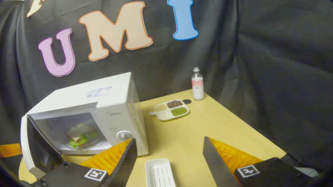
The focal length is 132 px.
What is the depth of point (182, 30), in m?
0.661
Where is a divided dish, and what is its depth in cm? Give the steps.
Pixel: (171, 109)
Endpoints: (154, 114), (187, 105)
Size in pixels = √((187 - 154)² + (114 - 105)²) = 34 px
Real size ≈ 16.4 cm
Depth = focal length × real size / size in pixels = 132 × 16.4 / 34 = 63.7 cm
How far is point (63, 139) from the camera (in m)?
0.390
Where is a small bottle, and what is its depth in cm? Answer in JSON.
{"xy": [197, 84], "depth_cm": 65.0}
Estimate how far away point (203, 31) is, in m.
0.687
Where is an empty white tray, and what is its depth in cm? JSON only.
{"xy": [161, 178], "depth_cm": 28.2}
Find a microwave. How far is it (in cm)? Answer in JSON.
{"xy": [90, 112], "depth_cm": 30.4}
